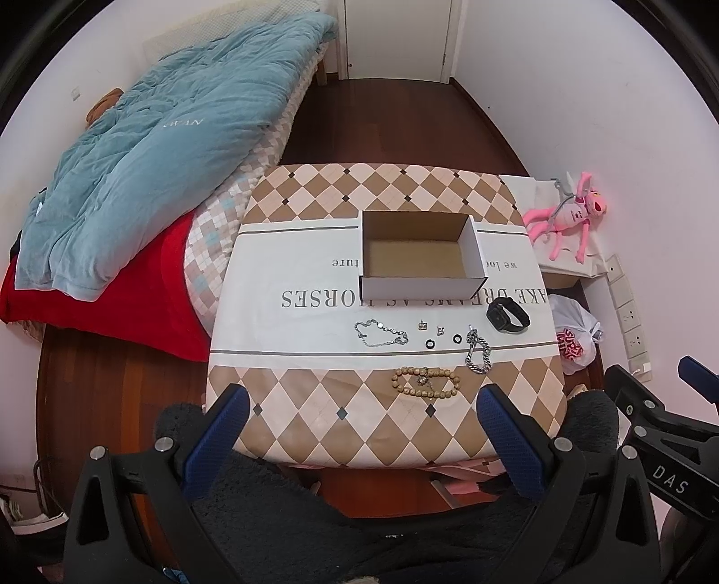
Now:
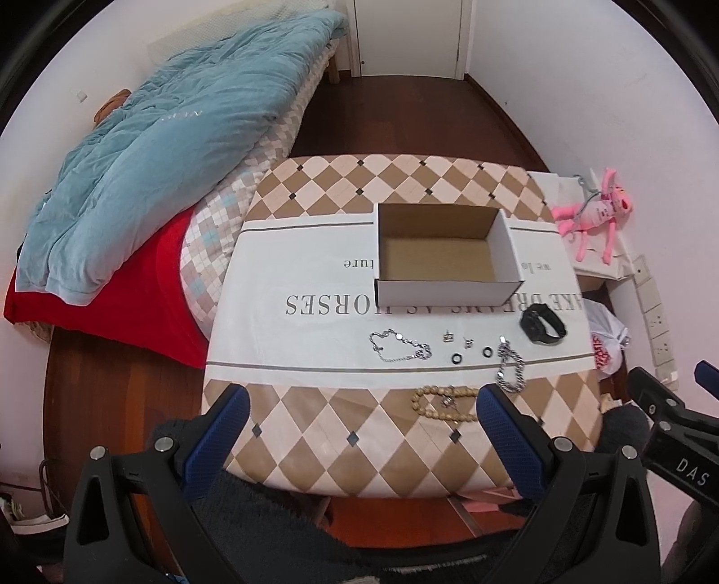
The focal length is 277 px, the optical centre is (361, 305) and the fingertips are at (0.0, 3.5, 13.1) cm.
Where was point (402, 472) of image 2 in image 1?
[386, 442]
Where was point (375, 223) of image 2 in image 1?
[360, 227]
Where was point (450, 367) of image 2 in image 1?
[424, 351]
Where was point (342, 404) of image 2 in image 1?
[333, 383]
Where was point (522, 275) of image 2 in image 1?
[486, 272]
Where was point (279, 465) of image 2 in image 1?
[278, 439]
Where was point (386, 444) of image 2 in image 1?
[371, 418]
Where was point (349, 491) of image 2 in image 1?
[340, 461]
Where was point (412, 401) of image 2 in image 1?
[392, 380]
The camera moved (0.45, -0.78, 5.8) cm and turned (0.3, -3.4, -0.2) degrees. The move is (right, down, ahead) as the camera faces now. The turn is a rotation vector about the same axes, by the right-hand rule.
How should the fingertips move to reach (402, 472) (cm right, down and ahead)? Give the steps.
Match in image 1: (386, 442)
Lens distortion: too large to triangulate
Depth by eye ~ 27.3 cm
Right of the camera ~ 4.7 cm
Down from the camera ~ 19.2 cm
Offset = (right, down, depth) - fingertips = (4.7, 19.2, 27.3) - (0.0, 3.5, 13.1) = (4.7, 15.7, 14.2) cm
Between the fingers? no
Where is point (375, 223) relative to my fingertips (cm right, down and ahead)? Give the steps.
Match in image 1: (360, 227)
Lens distortion: small
Without the rotation = (360, 227) rotated by (-0.3, 3.4, 0.2) degrees = (377, 228)
Shift in y = 228 - 223 = 5 px, too small to triangulate
Depth by eye ~ 33.0 cm
Right of the camera ~ 1.8 cm
Down from the camera ~ -10.1 cm
Offset = (right, down, depth) - fingertips = (1.8, -10.1, 33.0) - (0.0, 3.5, 13.1) = (1.8, -13.6, 19.9) cm
Between the fingers? no
